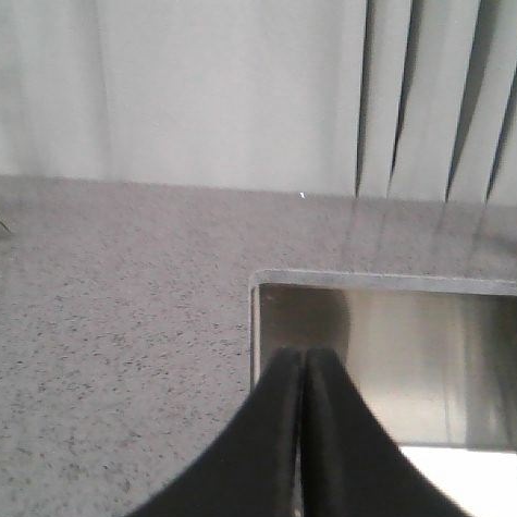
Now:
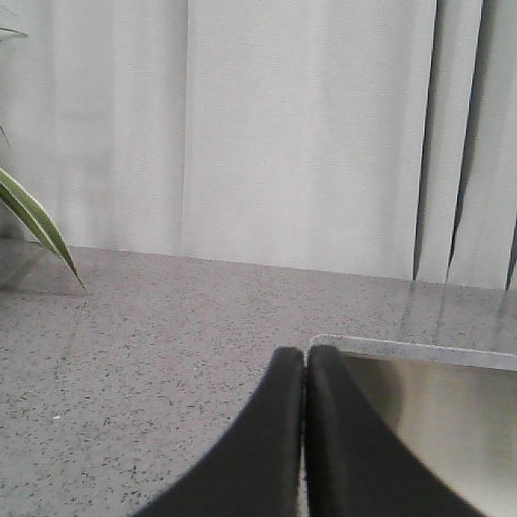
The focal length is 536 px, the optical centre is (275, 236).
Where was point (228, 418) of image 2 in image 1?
[167, 375]
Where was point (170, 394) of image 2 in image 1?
[106, 351]
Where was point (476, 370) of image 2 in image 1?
[411, 294]
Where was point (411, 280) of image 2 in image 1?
[353, 195]
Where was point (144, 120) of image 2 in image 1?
[56, 30]
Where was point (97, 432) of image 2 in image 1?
[32, 401]
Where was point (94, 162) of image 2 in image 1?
[5, 80]
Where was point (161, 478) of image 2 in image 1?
[99, 446]
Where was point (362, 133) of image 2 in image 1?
[302, 42]
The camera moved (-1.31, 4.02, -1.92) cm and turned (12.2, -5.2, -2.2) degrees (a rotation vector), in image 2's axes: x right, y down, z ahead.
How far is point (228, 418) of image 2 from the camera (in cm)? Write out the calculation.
Same point in image 1: (167, 375)
Lens distortion: small
With the camera's turn undone = (167, 375) rotated by (-12.2, 5.2, 2.2) degrees = (202, 499)
Shift in y = 499 − 418 = 81 px
Pixels from centre = 499 − 236 = 263 px
Depth = (focal length × move down − pixels from centre × move ahead) ÷ shift = (536 × 4.02 − 263 × (-1.92)) ÷ 81 = (2154.72 − (-504.96)) ÷ 81 = 2659.68 ÷ 81 = 32.8 cm
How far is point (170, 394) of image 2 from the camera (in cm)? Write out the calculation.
Same point in image 1: (106, 351)
Lens distortion: small
With the camera's turn undone = (106, 351) rotated by (-12.2, 5.2, 2.2) degrees = (142, 467)
Shift in y = 467 − 394 = 73 px
Pixels from centre = 467 − 236 = 231 px
Depth = (focal length × move down − pixels from centre × move ahead) ÷ shift = (536 × 4.02 − 231 × (-1.92)) ÷ 73 = (2154.72 − (-443.52)) ÷ 73 = 2598.24 ÷ 73 = 35.6 cm
